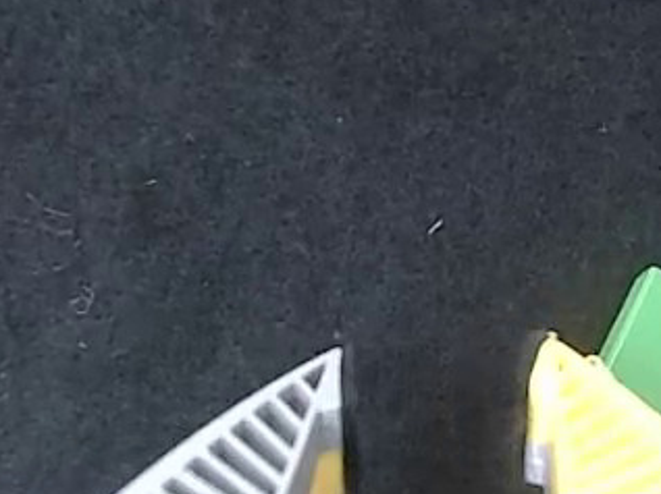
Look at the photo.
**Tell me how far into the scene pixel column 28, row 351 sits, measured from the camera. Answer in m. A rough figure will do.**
0.16 m.

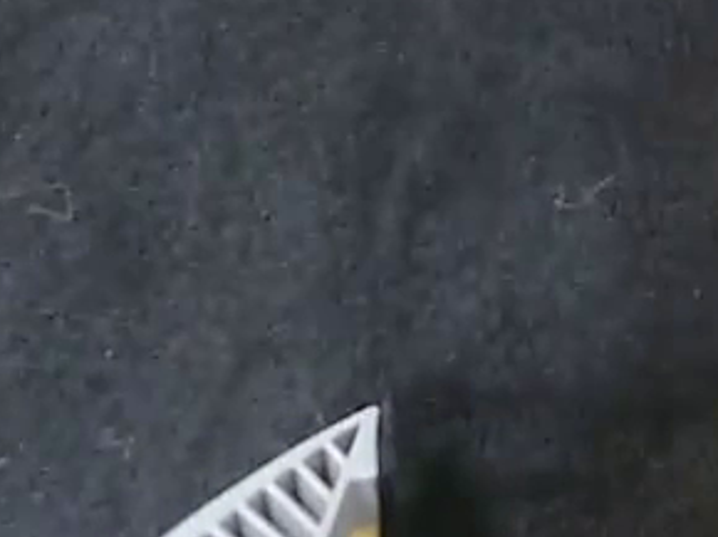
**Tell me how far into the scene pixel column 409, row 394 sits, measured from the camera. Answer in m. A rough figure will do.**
0.14 m.

